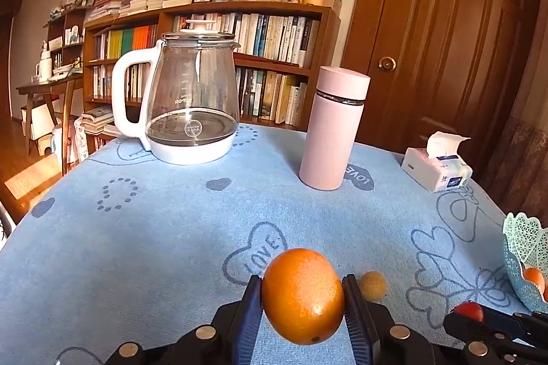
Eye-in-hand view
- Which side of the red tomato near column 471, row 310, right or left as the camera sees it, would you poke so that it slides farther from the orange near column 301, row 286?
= left
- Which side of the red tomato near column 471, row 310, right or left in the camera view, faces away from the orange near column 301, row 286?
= right
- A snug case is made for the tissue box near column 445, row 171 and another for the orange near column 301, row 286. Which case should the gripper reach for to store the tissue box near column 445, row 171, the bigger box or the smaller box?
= the bigger box
